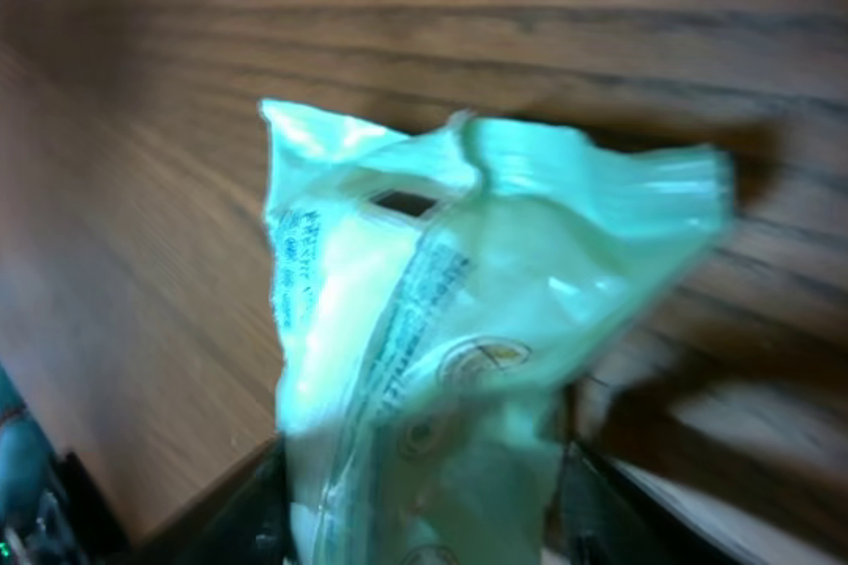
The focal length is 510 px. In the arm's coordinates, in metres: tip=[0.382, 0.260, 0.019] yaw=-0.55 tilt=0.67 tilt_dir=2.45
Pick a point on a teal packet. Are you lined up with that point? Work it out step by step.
Teal packet: pixel (482, 240)
Going straight down, the gripper lands at: (426, 467)
Gap right in the picture ≈ 0.012 m
Gap up in the picture ≈ 0.046 m
Picture right, in the arm's axes = (cos(yaw), sin(yaw)) = (cos(-0.55), sin(-0.55)) = (0.853, -0.523)
Picture up, in the arm's axes = (-sin(yaw), cos(yaw)) = (0.523, 0.853)
Move = gap right · picture right + gap up · picture up = 0.012 · (0.853, -0.523) + 0.046 · (0.523, 0.853) = (0.034, 0.033) m
New position = tip + move = (0.382, 0.260) + (0.034, 0.033) = (0.416, 0.293) m
Distance to move = √(0.034² + 0.033²) = 0.047 m
Lined up (within 0.02 m)? 0.047 ≥ 0.02, so no
